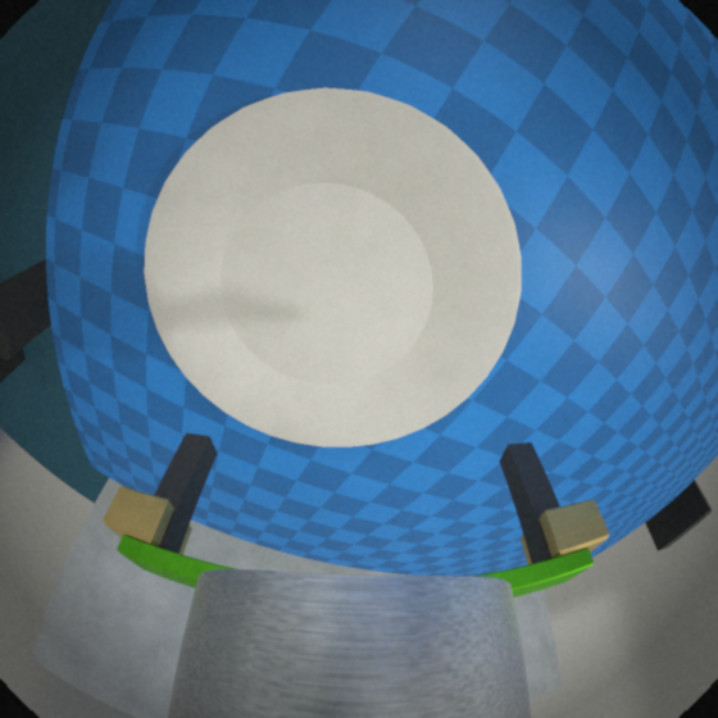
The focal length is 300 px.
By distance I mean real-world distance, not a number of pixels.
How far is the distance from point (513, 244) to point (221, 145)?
146 millimetres

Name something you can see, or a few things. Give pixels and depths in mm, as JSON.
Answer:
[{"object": "plate", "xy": [332, 268], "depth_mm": 149}]

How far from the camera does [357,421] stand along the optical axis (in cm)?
19.4

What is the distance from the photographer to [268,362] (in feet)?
0.597

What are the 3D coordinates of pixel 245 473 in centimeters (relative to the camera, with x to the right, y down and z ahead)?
(-10.9, 11.0, 25.9)

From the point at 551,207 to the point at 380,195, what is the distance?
9.6 centimetres

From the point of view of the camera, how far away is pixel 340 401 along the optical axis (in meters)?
0.192

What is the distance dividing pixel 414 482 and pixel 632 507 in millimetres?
504

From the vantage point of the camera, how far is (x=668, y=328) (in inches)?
6.14

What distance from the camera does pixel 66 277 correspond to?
0.493 feet

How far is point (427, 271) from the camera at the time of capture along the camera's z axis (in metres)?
0.147

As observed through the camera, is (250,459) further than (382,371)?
Yes

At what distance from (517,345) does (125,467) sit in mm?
446

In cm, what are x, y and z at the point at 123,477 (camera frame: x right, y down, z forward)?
(-32.9, 16.6, 30.4)

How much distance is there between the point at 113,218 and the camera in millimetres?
131

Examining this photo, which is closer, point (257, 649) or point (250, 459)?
point (257, 649)

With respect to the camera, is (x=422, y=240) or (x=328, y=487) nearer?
(x=422, y=240)

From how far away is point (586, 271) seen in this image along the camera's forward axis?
0.142 metres
